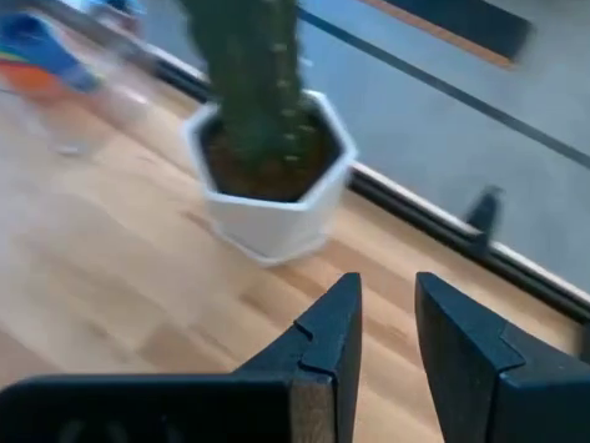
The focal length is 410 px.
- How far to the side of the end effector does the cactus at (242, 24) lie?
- 73 millimeters left.
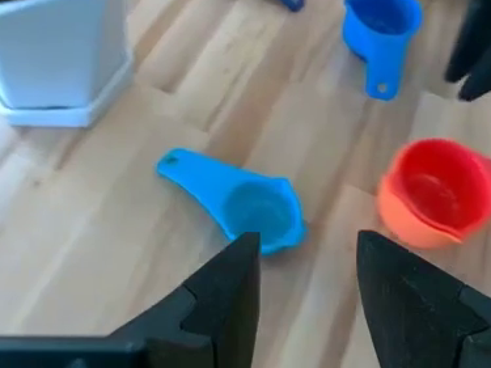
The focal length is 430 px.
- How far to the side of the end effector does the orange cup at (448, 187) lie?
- 141 millimeters right.
